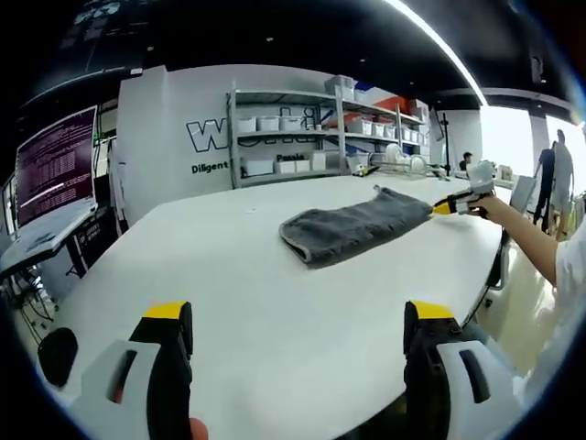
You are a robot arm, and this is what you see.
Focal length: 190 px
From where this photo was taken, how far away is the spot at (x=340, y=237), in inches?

12 in.

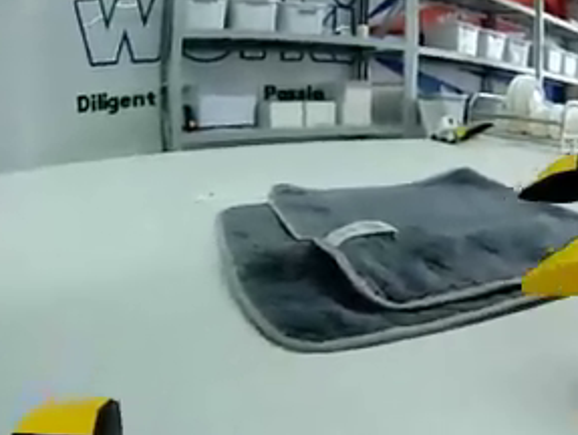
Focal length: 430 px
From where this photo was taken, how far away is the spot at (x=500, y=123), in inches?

55 in.

